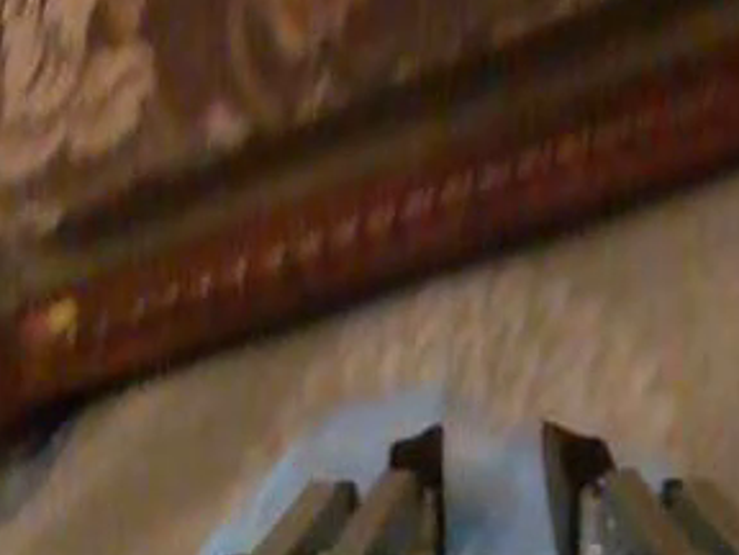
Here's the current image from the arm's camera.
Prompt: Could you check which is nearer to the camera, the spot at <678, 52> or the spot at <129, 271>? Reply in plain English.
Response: The closer one is the spot at <678, 52>.

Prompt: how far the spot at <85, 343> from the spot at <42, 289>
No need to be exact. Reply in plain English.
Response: Roughly 62mm in a straight line.

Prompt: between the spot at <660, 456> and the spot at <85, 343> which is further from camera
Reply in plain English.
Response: The spot at <85, 343> is farther.

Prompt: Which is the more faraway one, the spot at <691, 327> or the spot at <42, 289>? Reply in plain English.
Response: The spot at <42, 289> is farther.

